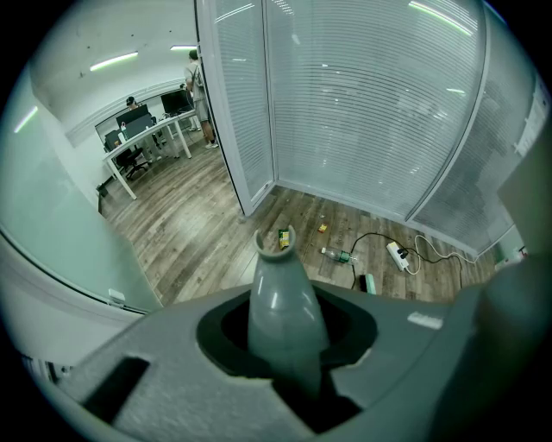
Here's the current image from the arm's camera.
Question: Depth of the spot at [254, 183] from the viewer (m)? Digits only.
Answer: 1.041

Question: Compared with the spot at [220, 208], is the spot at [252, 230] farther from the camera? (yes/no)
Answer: No.

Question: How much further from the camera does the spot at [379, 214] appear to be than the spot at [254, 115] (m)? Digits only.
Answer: 0.290

